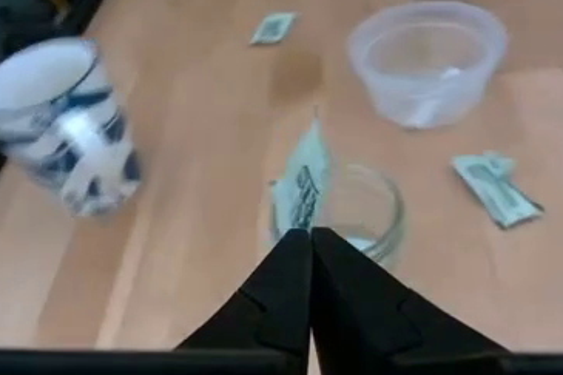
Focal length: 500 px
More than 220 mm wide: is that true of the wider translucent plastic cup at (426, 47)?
Nope

